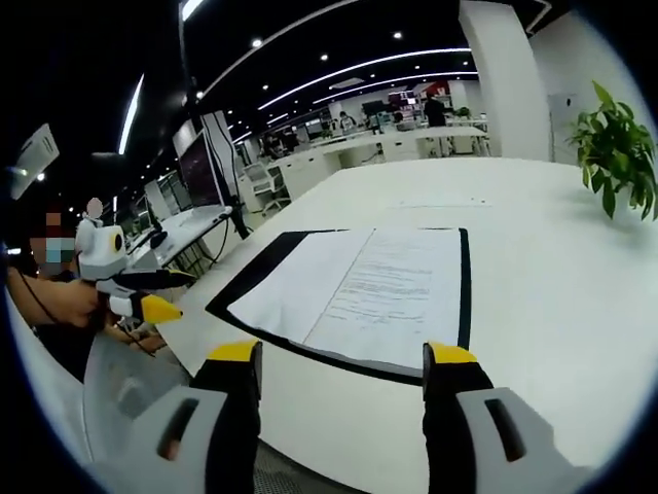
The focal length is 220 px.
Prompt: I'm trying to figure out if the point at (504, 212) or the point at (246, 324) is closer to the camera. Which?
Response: The point at (246, 324)

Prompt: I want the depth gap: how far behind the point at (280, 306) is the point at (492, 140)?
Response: About 1.639 metres

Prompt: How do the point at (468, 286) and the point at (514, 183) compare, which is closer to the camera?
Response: The point at (468, 286)

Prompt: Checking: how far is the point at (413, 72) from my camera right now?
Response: About 4.351 metres

